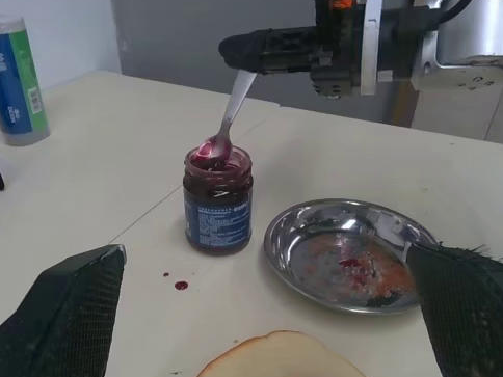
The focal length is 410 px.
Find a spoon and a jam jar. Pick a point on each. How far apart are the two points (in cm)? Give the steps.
Spoon: at (215, 150), depth ≈ 32.7 cm
Jam jar: at (217, 192), depth ≈ 31.6 cm
Gap across the image ≈ 3.5 cm
Depth gap = 32.7 - 31.6 = 1.1 cm
Straight-line distance = sqrt(gap across the image^2 + depth gap^2) = sqrt(3.5^2 + 1.1^2) = 3.7 cm
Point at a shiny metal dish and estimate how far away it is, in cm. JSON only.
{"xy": [338, 249], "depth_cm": 35.0}
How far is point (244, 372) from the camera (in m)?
0.245
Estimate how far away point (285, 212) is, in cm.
36.5
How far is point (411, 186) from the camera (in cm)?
45.2
